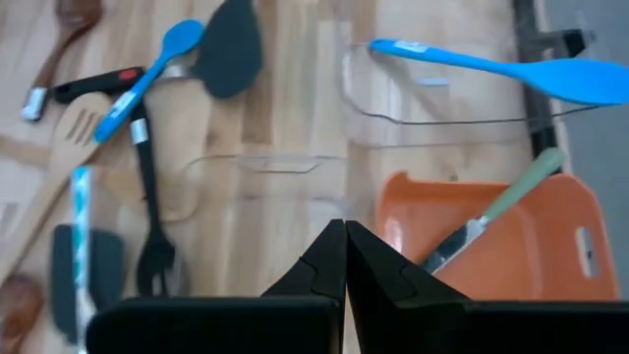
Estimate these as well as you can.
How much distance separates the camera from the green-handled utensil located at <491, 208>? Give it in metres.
The range from the camera to the green-handled utensil located at <491, 208> is 0.325 m.
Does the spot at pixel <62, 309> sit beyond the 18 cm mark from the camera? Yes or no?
Yes
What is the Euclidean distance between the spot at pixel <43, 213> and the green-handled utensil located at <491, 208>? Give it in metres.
The straight-line distance between the spot at pixel <43, 213> and the green-handled utensil located at <491, 208> is 0.492 m.
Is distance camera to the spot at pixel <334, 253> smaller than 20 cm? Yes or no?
Yes
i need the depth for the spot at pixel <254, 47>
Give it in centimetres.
The spot at pixel <254, 47> is at a depth of 35.7 cm.
